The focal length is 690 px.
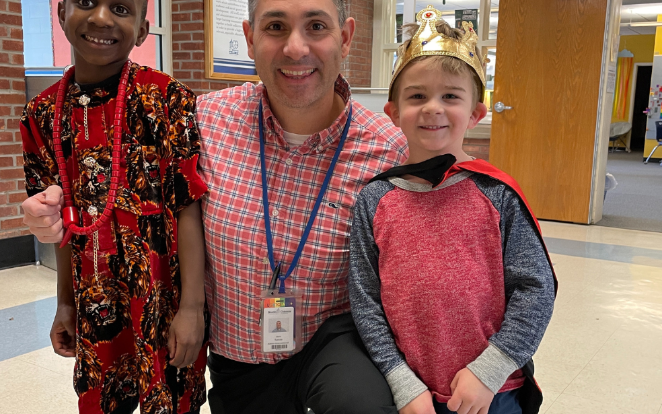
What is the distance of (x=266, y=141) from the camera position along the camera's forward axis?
147cm

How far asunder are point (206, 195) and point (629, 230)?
199 inches

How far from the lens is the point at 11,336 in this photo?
2.88m

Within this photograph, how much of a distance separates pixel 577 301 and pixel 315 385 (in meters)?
2.66

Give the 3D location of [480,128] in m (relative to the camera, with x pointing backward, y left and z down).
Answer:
(-6.77, -1.44, -0.75)

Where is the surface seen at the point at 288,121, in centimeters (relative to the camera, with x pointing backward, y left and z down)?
(-148, 9, -18)

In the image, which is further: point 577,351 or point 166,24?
point 166,24

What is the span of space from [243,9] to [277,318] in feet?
15.1

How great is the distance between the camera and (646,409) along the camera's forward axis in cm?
231

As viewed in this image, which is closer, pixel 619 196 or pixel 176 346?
pixel 176 346

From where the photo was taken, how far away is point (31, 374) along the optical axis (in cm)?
249

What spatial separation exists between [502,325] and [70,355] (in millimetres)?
891

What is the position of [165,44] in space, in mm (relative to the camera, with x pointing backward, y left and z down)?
(-5393, 1267, -1245)

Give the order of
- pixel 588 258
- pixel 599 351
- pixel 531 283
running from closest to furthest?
pixel 531 283
pixel 599 351
pixel 588 258

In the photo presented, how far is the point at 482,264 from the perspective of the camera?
3.93 feet

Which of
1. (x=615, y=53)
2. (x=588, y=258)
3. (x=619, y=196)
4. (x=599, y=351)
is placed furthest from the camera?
(x=619, y=196)

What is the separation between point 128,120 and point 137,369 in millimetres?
495

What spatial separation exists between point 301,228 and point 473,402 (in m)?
0.49

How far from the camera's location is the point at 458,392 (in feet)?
3.72

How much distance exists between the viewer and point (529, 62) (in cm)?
600

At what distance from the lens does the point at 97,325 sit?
1.36m

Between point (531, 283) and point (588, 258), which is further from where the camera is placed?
point (588, 258)

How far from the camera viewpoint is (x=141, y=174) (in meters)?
1.33
